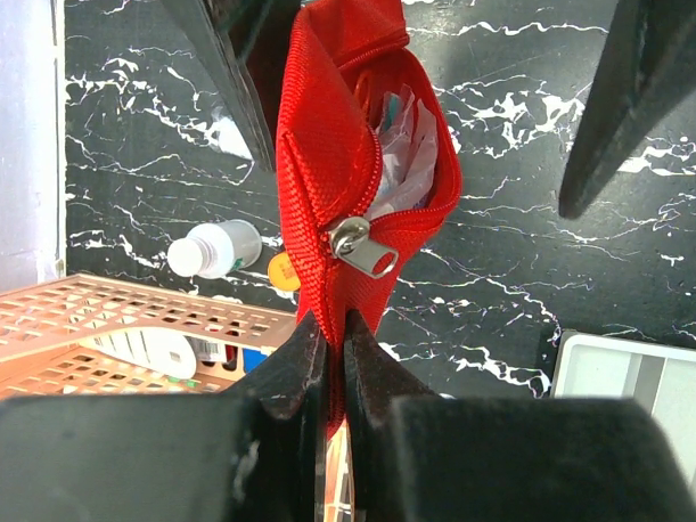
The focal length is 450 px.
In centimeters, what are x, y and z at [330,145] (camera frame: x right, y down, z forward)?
(-0.4, -2.6, 10.2)

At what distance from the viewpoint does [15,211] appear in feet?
1.46

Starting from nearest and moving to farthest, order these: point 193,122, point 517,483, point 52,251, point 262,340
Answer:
point 517,483 → point 262,340 → point 193,122 → point 52,251

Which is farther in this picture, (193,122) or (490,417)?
(193,122)

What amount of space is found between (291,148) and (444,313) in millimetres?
325

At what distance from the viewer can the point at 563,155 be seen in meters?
0.36

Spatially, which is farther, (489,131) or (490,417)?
(489,131)

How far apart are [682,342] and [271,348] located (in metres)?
0.33

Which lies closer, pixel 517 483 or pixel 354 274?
pixel 517 483

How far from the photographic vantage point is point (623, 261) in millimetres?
361

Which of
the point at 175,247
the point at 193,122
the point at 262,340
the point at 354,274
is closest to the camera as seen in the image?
the point at 354,274

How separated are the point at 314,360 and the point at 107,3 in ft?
1.54

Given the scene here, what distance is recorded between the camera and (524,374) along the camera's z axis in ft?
1.29

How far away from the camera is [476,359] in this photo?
15.76 inches

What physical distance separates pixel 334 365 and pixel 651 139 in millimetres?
347

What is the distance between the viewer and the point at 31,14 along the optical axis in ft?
1.39

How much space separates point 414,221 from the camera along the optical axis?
0.13 metres

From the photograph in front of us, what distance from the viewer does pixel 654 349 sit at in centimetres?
33.6

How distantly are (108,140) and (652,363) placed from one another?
0.53m

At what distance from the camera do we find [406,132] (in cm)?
16.3

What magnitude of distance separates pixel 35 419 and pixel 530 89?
0.39 m

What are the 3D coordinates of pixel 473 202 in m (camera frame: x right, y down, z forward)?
(0.105, -0.049, 0.378)

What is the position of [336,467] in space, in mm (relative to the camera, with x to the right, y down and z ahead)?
(-11, 190, 408)
